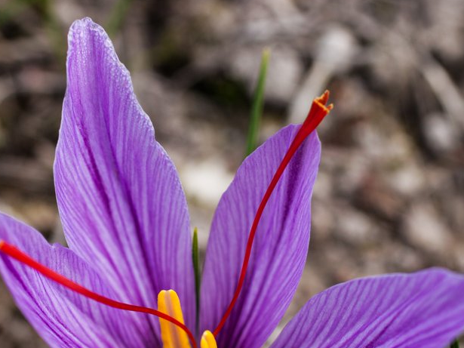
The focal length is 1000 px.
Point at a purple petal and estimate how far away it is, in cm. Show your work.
Pixel: (118, 182)
Endpoints: (74, 24), (153, 320)
Size in the image = sqrt((153 - 74)^2 + (320 - 24)^2) = 306 px
Real size ≈ 3.3 cm
Depth = focal length * real size / size in the image = 1000 * 3.3 / 306 = 10.8 cm
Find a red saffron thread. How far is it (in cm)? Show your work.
Pixel: (289, 155)
Endpoints: (213, 334), (327, 90)
Size in the image = sqrt((327 - 213)^2 + (334 - 90)^2) = 269 px
Real size ≈ 2.6 cm
Depth = focal length * real size / size in the image = 1000 * 2.6 / 269 = 9.7 cm
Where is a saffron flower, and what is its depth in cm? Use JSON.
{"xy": [161, 308], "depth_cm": 10.7}
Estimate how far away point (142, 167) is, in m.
0.108
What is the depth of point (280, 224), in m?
0.106
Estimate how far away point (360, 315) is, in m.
0.097
